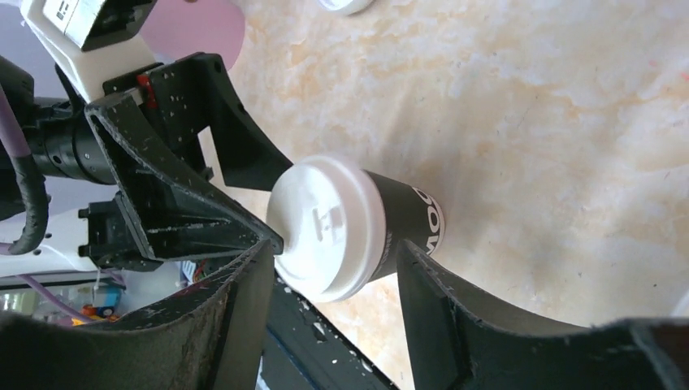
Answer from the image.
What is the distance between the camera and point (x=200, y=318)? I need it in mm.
Point (x=200, y=318) sits about 71mm away.
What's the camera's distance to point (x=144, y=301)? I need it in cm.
It's roughly 67.1cm from the lens.
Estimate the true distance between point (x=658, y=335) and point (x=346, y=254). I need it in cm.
~16.1cm
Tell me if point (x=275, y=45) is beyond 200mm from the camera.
Yes
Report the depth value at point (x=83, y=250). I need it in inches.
It's 15.5in away.
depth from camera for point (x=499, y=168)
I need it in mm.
Somewhere near 256mm.
